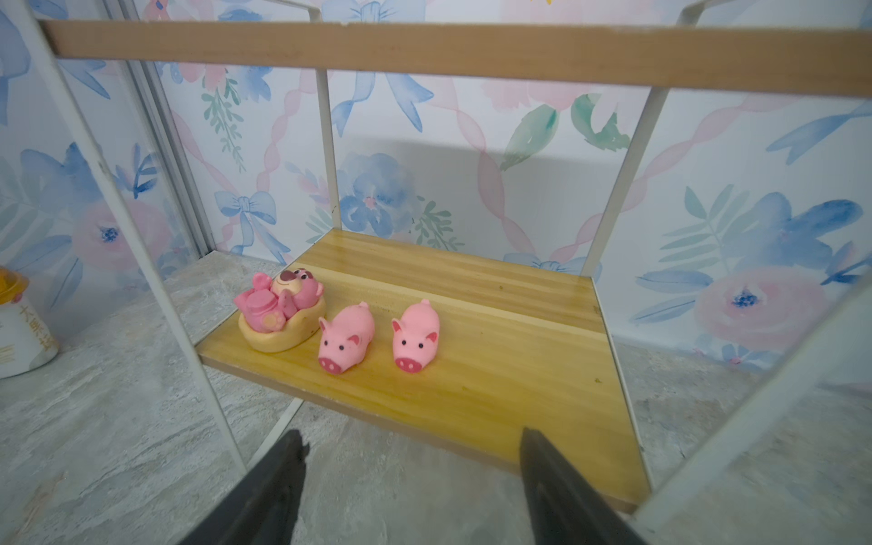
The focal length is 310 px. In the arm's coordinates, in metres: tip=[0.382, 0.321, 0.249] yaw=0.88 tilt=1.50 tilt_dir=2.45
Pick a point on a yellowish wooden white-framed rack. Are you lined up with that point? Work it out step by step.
Yellowish wooden white-framed rack: at (495, 373)
Going straight down, the gripper lands: below the picture
Gap right in the picture ≈ 0.054 m
Gap up in the picture ≈ 0.091 m
Picture right, in the arm's axes = (cos(yaw), sin(yaw)) = (cos(0.88), sin(0.88)) = (0.637, 0.771)
Picture up, in the arm's axes = (-sin(yaw), cos(yaw)) = (-0.771, 0.637)
Move = gap right · picture right + gap up · picture up = 0.054 · (0.637, 0.771) + 0.091 · (-0.771, 0.637) = (-0.036, 0.100) m
Goal = tip + move = (0.382, 0.321) + (-0.036, 0.100) = (0.346, 0.421) m
Length of the move = √((-0.036)² + 0.100²) = 0.106 m
Lined up (within 0.02 m)? 0.106 ≥ 0.02, so no
